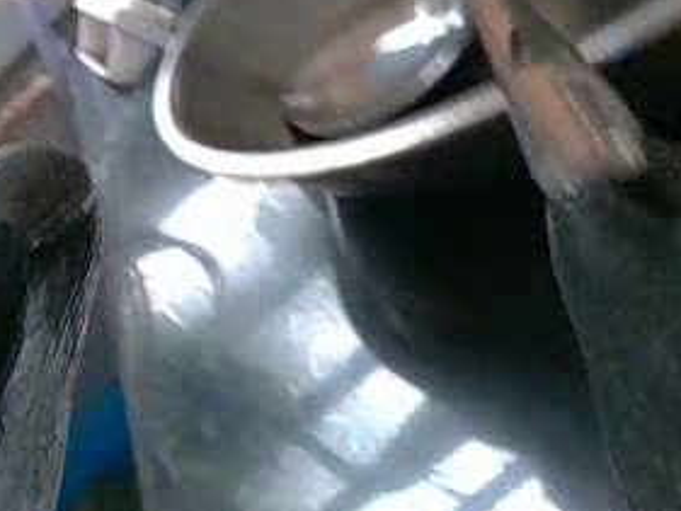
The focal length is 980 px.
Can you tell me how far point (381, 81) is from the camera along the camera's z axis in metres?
0.177

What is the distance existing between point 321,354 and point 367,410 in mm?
20

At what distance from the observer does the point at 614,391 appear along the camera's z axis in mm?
84

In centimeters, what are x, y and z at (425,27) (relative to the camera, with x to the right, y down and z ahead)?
(1.6, -4.2, 17.9)

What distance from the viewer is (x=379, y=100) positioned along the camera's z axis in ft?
0.576

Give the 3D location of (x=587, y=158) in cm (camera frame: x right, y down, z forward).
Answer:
(2.1, -0.8, 8.4)

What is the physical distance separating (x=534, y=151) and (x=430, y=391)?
59 mm

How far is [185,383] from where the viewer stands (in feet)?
0.632

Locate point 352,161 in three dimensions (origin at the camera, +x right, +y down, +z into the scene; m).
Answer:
(0.002, -0.013, 0.133)

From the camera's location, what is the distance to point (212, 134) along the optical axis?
19.4 centimetres

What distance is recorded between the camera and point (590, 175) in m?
0.082

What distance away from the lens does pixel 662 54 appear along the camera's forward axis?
11.2cm

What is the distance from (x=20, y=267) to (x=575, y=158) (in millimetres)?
47

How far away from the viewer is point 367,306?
170 mm

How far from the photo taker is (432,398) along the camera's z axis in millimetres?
143

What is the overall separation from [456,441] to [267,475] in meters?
0.037
